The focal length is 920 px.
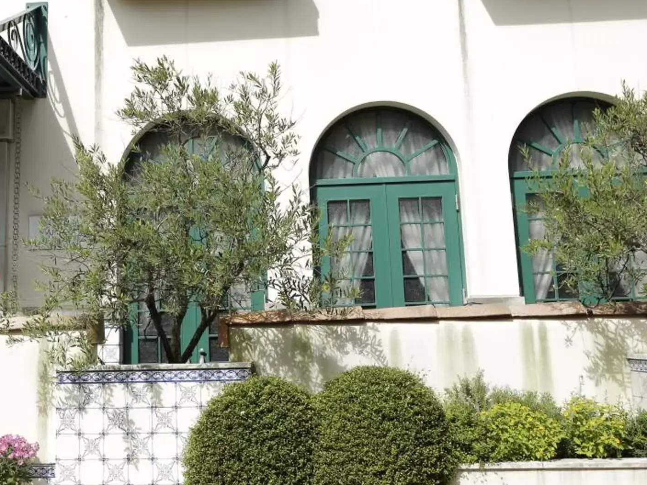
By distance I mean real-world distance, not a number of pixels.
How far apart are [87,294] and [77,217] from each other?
0.79m

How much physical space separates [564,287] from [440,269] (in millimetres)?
1253

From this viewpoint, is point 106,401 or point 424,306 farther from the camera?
point 424,306

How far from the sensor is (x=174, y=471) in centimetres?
736

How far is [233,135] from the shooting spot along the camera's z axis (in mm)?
8632

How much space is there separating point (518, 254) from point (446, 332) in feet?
7.56

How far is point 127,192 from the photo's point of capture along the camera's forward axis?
304 inches

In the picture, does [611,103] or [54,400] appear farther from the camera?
[611,103]

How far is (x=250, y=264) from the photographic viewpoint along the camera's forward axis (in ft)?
25.1

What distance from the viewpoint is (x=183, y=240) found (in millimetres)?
7529

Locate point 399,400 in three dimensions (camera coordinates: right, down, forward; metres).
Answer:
(0.54, 1.15, 7.05)

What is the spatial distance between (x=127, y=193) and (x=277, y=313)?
1.68m

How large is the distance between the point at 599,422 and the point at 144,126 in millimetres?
5063

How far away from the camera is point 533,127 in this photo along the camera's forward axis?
10.5 m

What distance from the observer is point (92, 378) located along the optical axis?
24.2ft

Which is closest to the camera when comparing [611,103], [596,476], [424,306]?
[596,476]

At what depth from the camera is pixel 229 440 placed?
691cm

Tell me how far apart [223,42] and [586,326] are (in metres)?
4.83

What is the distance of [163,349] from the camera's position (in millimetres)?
8178

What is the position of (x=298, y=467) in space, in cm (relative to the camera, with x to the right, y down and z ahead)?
(-20, 164, 692)

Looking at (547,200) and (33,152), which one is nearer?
(547,200)

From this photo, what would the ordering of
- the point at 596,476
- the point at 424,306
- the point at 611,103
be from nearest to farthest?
the point at 596,476 < the point at 424,306 < the point at 611,103

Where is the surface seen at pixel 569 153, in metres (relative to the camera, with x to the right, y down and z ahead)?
(2.32, -0.87, 9.18)
